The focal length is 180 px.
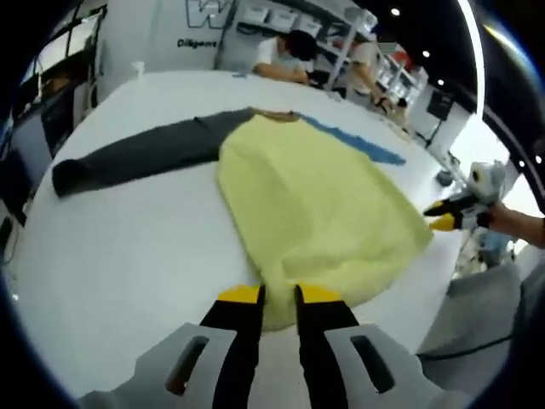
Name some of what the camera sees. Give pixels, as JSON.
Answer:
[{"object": "white table", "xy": [128, 256]}]

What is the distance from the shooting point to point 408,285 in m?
0.169

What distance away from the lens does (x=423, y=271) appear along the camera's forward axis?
0.185m

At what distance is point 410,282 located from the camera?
0.563ft
